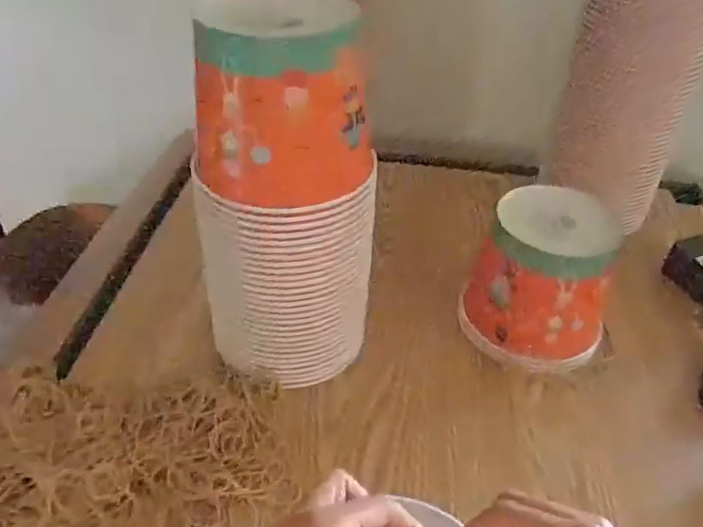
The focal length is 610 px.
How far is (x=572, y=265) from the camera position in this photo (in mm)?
592

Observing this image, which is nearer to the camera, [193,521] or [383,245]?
[193,521]

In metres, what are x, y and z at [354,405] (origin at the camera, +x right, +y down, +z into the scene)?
(0.003, 0.143, 0.615)

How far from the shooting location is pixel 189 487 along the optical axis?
1.736ft

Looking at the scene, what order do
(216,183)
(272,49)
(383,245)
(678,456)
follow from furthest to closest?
1. (383,245)
2. (678,456)
3. (216,183)
4. (272,49)

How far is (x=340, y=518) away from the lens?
11.51 inches

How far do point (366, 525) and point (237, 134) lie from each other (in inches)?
11.60

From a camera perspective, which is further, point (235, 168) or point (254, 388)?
point (254, 388)

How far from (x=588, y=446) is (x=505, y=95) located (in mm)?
570

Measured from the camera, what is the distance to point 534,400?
62.6 cm

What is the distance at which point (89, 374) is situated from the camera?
0.624 m

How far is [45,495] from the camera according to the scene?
50.8 cm

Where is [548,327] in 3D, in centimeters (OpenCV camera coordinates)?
(20.2, 6.6, 61.4)

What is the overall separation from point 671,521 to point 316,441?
13.15 inches

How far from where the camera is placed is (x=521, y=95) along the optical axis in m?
0.941

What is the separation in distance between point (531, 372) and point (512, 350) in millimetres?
36

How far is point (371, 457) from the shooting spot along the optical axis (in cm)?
56.9

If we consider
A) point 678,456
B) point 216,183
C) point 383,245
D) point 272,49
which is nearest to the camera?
point 272,49

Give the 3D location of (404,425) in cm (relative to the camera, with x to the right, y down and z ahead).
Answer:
(5.2, 15.9, 59.7)

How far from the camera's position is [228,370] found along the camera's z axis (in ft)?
2.015

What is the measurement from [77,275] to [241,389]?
1.132 feet

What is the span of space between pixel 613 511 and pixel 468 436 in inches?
5.68

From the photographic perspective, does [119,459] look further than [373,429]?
No
